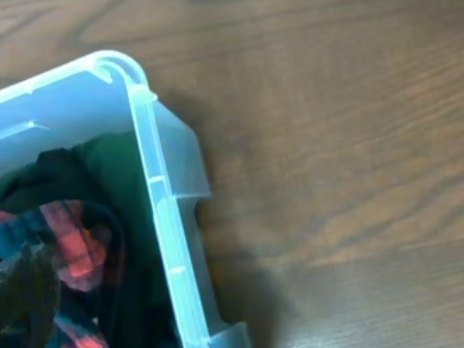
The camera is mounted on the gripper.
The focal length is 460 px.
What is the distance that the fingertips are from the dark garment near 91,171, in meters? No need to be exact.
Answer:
0.32 meters.
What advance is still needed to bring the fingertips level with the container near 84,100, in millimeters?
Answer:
224 millimeters.
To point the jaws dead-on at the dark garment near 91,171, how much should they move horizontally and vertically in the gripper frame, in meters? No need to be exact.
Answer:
0.16 meters to the left / 0.12 meters down.
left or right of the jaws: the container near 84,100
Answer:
Left.
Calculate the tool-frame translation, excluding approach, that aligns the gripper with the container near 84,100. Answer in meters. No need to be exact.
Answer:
0.14 meters to the left / 0.05 meters down.
